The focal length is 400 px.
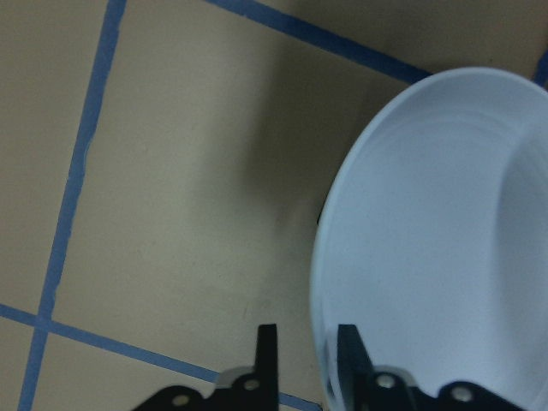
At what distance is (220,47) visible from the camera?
0.23 meters

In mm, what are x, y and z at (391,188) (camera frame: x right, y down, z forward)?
(60, -10, 208)

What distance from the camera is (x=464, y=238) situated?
8.94 inches

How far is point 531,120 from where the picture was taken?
204 mm

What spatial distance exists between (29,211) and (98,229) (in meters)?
0.04

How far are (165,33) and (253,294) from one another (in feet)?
0.55

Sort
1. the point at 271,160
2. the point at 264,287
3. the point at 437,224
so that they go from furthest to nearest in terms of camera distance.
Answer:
the point at 264,287, the point at 271,160, the point at 437,224

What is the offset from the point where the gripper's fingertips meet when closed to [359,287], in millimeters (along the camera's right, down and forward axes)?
(31, -16, 46)

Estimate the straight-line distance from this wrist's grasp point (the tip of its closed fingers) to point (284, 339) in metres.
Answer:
0.12

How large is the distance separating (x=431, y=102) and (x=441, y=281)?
10.0 centimetres

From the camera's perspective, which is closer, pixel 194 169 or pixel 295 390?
pixel 194 169

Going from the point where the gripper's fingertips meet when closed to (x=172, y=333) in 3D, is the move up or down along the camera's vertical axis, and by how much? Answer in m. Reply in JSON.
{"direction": "down", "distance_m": 0.030}

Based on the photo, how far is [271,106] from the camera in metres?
0.23

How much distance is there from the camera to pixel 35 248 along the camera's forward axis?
0.850 feet

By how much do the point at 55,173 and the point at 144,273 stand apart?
83 millimetres

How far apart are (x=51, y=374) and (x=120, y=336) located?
6.2 cm

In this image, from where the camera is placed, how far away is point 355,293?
0.673ft

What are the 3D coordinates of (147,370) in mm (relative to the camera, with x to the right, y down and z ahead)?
(-92, 117, 284)

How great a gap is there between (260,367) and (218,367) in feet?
0.57

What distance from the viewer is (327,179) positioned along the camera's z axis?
0.804 ft

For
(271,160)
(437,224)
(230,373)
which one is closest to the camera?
(230,373)

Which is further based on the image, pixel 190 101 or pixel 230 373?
pixel 190 101

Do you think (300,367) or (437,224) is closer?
(437,224)

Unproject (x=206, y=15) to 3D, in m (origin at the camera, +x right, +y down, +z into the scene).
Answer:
(-0.039, -0.106, 0.220)

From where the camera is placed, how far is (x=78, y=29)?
0.22 meters

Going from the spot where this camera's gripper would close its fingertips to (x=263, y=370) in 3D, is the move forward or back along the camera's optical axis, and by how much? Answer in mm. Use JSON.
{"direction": "back", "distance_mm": 38}

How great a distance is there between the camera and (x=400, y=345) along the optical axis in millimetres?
218
